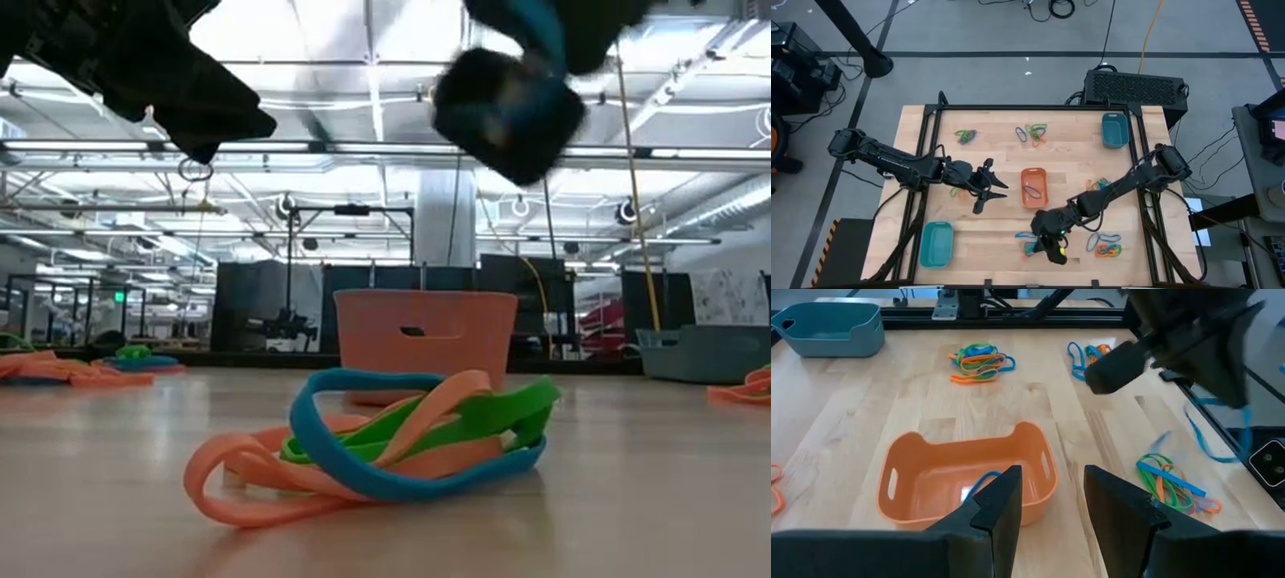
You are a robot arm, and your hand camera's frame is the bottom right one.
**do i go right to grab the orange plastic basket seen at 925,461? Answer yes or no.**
No

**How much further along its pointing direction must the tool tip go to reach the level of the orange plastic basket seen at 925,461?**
Roughly 16.2 cm.

